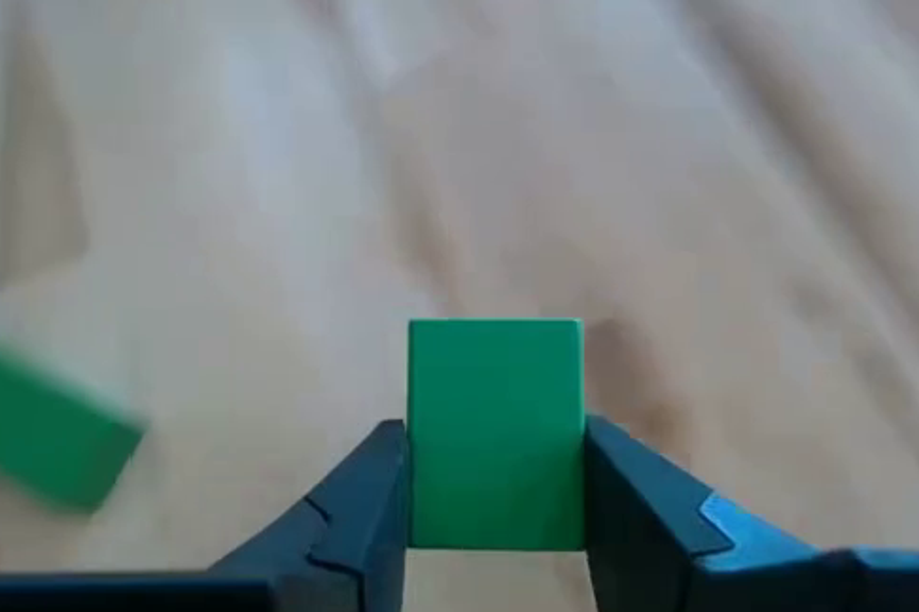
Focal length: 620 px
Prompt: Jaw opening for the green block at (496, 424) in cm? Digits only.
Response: 2.8

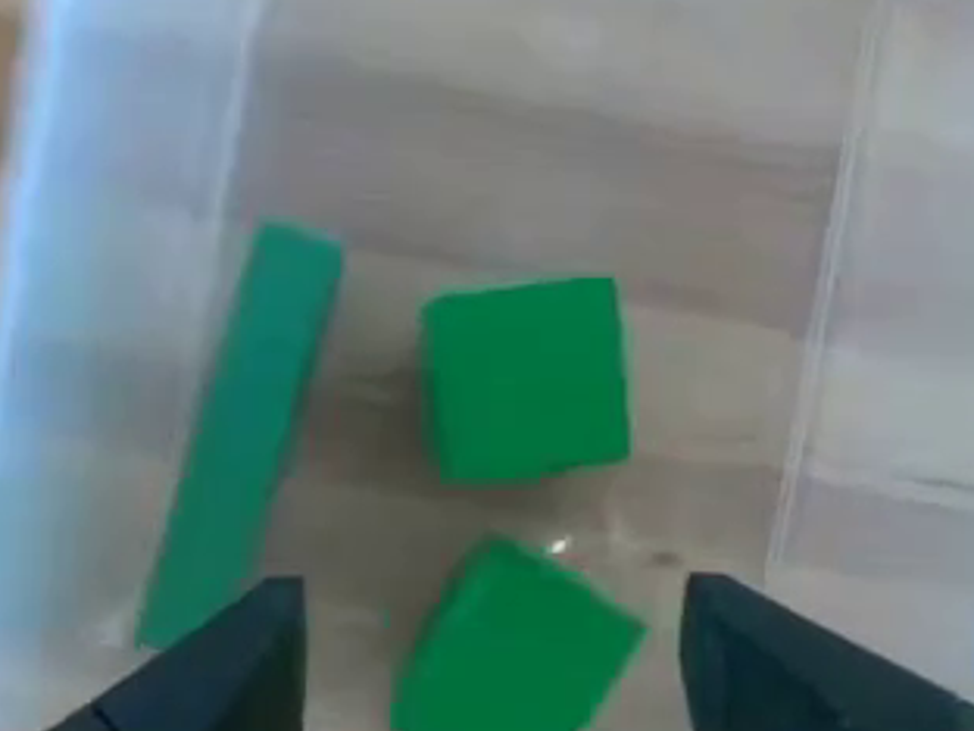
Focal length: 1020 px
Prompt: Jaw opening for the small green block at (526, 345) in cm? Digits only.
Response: 3.1

